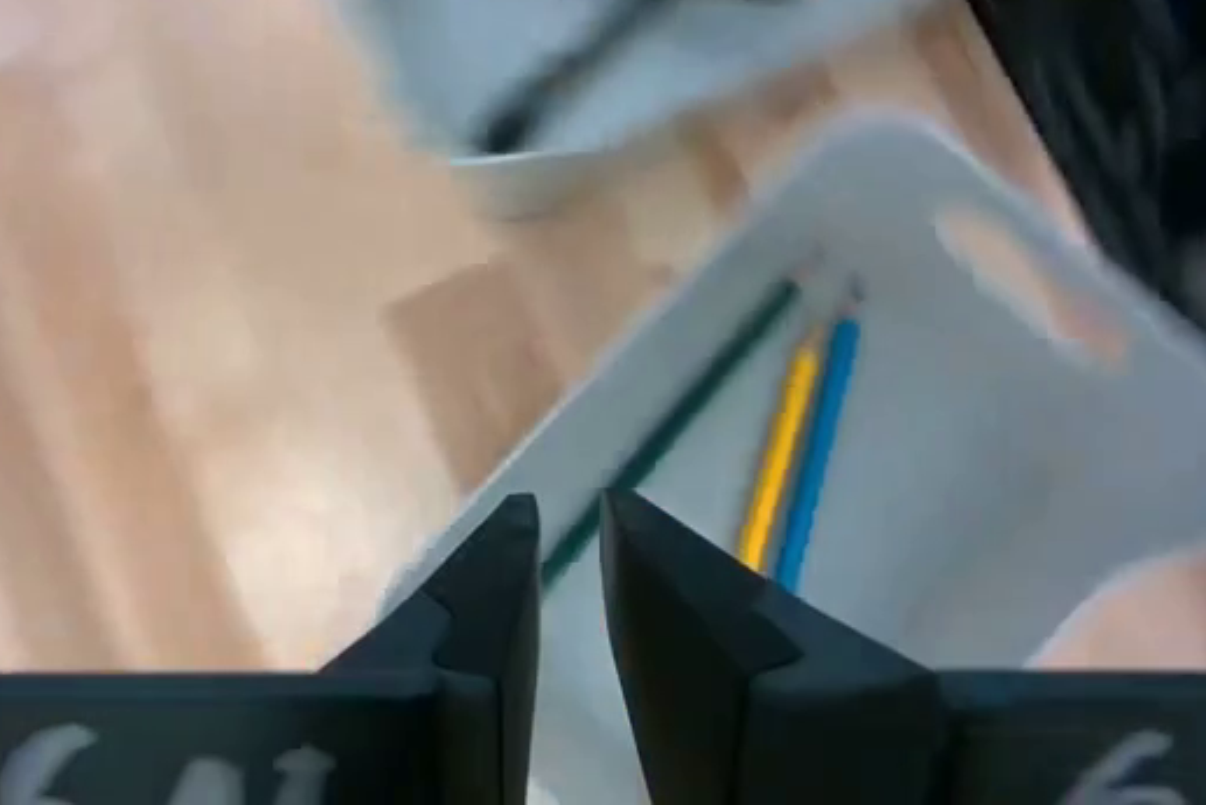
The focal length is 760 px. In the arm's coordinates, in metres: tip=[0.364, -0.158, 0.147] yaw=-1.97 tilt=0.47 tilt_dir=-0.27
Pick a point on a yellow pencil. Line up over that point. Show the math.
Yellow pencil: pixel (775, 474)
Going straight down, the gripper lands at: (557, 502)
Error right in the picture ~ 0.072 m
Error up in the picture ~ 0.009 m
Picture right, in the arm's axes = (cos(yaw), sin(yaw)) = (cos(-1.97), sin(-1.97)) = (-0.389, -0.921)
Picture up, in the arm's axes = (-sin(yaw), cos(yaw)) = (0.921, -0.389)
Move = error right * picture right + error up * picture up = 0.072 * (-0.389, -0.921) + 0.009 * (0.921, -0.389) = (-0.020, -0.070) m
New position = tip + move = (0.364, -0.158) + (-0.020, -0.070) = (0.344, -0.228) m
Distance to move = sqrt((-0.020)**2 + (-0.070)**2) = 0.073 m
Lined up before moving (within 0.02 m)? 0.073 >= 0.02, so no
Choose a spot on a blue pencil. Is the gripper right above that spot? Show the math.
Blue pencil: pixel (847, 330)
Going straight down, the gripper lands at: (557, 502)
Error right in the picture ~ 0.097 m
Error up in the picture ~ 0.057 m
Picture right, in the arm's axes = (cos(yaw), sin(yaw)) = (cos(-1.97), sin(-1.97)) = (-0.389, -0.921)
Picture up, in the arm's axes = (-sin(yaw), cos(yaw)) = (0.921, -0.389)
Move = error right * picture right + error up * picture up = 0.097 * (-0.389, -0.921) + 0.057 * (0.921, -0.389) = (0.015, -0.112) m
New position = tip + move = (0.364, -0.158) + (0.015, -0.112) = (0.379, -0.270) m
Distance to move = sqrt(0.015**2 + (-0.112)**2) = 0.113 m
Lined up (within 0.02 m)? 0.113 >= 0.02, so no
